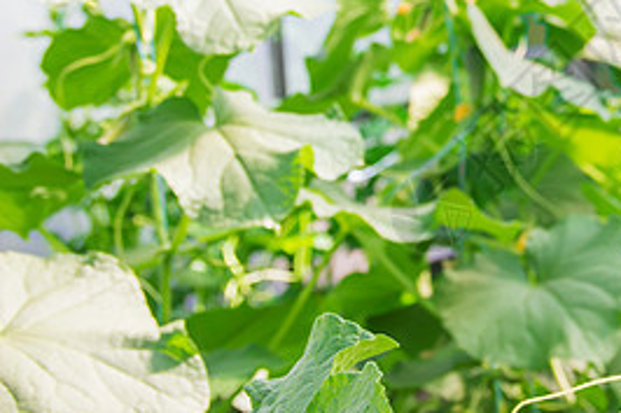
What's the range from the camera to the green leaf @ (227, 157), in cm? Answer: The green leaf @ (227, 157) sits about 93.0 centimetres away.
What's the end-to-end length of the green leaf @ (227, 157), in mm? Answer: It's about 167 millimetres long.
